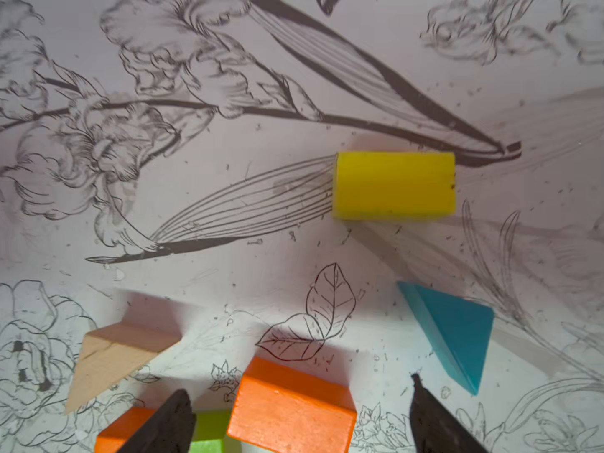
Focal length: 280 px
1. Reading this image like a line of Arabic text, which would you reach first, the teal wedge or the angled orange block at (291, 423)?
the teal wedge
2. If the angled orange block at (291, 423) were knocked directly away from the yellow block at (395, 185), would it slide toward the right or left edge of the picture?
left
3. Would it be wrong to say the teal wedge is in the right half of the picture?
no
